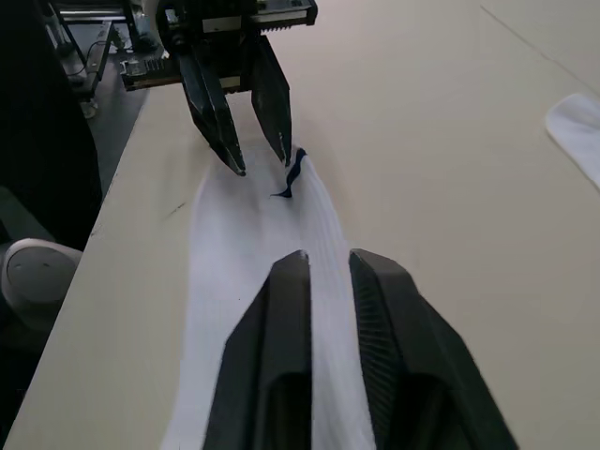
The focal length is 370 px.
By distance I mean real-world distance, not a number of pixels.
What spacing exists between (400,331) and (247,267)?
0.413 feet

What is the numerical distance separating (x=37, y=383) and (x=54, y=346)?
16 millimetres

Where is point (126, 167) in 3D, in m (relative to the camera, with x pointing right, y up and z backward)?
(-0.113, 0.036, -0.238)

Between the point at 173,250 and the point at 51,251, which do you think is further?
the point at 51,251

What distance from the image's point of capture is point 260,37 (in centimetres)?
20.6

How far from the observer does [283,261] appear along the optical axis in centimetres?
8.7

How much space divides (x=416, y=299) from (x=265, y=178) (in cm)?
16.3

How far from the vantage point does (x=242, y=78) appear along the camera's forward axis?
22.3cm

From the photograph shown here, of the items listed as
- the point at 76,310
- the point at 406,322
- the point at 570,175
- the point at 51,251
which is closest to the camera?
the point at 406,322

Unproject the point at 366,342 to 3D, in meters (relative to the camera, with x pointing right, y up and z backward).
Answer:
(0.014, -0.026, -0.078)

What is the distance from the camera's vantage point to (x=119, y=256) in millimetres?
192

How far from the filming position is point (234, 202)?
21.1cm

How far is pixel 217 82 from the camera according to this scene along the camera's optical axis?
185mm

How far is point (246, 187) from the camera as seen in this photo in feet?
0.72

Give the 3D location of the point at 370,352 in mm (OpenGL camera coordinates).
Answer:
(14, -26, -74)

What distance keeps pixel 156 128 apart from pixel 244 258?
5.39 inches

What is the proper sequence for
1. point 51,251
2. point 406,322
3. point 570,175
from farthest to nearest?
point 51,251 > point 570,175 > point 406,322

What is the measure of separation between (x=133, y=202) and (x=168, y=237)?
0.124 feet

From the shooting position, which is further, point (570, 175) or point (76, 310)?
point (570, 175)

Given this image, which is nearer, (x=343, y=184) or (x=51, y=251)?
(x=343, y=184)

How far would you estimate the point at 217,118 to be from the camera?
0.18 m

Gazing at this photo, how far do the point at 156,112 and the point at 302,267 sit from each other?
0.24 meters

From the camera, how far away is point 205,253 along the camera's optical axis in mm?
190
